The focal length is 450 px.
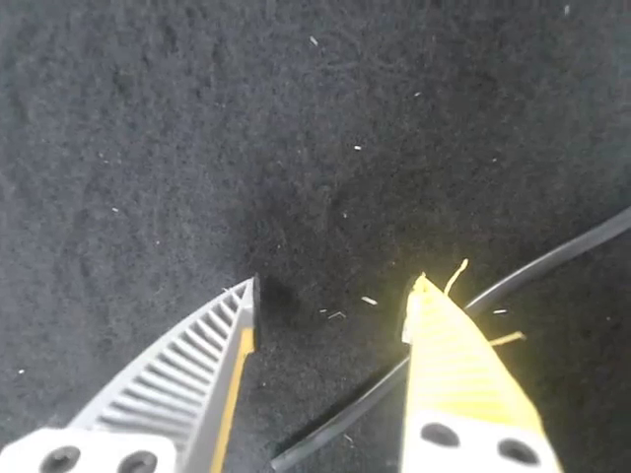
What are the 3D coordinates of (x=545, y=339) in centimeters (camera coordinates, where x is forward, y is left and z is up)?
(12.2, -6.6, -3.0)

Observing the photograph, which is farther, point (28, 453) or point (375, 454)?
point (375, 454)

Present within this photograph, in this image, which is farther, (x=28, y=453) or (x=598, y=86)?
(x=598, y=86)

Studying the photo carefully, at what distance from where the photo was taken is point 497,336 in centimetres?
12.3

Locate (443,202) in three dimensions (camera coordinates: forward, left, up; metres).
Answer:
(0.118, -0.036, 0.007)

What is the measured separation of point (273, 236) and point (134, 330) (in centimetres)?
4.8

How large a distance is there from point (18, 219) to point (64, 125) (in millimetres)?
29

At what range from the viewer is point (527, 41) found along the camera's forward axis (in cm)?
11.2

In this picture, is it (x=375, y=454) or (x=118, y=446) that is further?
(x=375, y=454)

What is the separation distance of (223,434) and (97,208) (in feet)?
0.23

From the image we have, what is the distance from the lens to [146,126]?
0.385 ft

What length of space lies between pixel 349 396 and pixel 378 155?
0.07 meters

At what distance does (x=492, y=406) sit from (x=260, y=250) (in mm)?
66

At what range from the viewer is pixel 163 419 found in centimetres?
7.7

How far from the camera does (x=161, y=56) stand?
0.12 meters

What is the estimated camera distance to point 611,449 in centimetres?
12.6

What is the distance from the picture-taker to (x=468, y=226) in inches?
4.66

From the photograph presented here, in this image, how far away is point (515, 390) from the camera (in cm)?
8.3

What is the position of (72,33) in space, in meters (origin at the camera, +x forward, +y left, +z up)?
(0.115, 0.059, 0.050)

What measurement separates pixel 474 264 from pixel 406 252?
0.060ft

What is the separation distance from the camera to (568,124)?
114 mm
